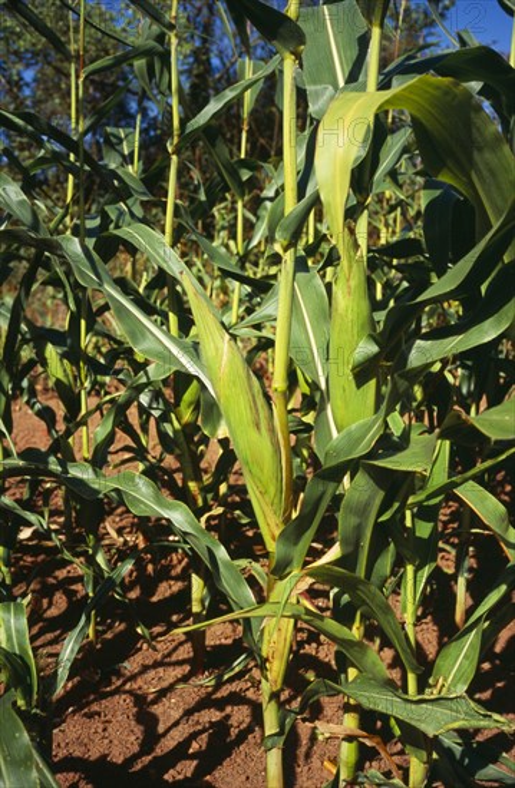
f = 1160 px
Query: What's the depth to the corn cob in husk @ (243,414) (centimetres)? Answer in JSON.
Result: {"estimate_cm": 129.2}
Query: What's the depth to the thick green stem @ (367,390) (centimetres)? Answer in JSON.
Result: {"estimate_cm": 131.6}
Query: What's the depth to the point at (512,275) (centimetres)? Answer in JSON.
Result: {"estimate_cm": 123.2}
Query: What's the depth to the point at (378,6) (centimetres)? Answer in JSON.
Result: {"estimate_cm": 127.7}
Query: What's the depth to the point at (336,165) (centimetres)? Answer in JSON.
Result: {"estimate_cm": 114.2}
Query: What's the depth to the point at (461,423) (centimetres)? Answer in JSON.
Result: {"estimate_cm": 127.1}
